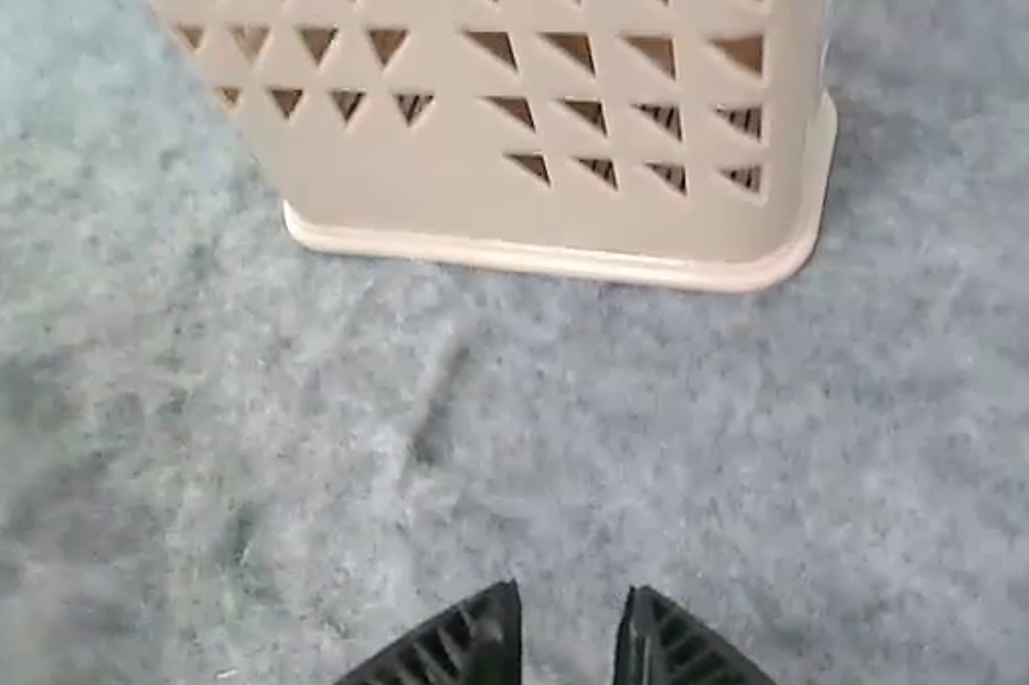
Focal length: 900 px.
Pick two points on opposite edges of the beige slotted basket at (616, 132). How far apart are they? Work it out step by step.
True size: about 14.4 cm
Edge pixels: (246, 137), (834, 137)
Apparent size = 834 - 246 = 588 px
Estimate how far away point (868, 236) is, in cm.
21.5
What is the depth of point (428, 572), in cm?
19.3
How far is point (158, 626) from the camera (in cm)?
19.8
